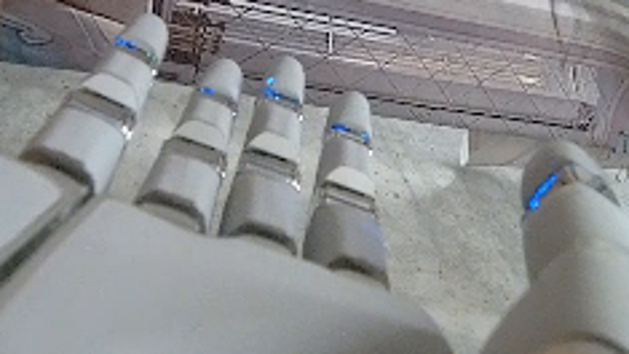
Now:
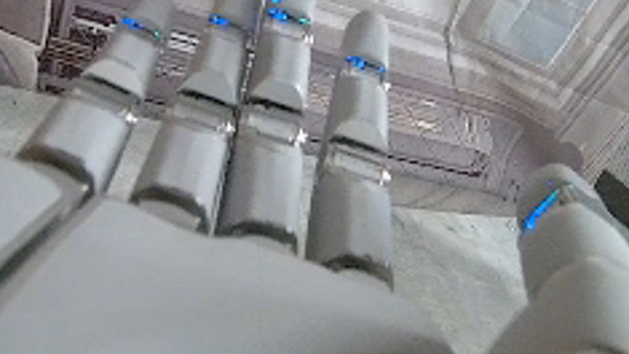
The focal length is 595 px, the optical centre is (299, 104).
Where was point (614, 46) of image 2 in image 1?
out of view
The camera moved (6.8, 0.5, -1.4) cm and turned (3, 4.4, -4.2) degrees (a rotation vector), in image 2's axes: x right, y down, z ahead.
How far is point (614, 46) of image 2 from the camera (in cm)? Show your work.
Match in image 1: out of view, so can't triangulate
Depth ~ 75.8 cm
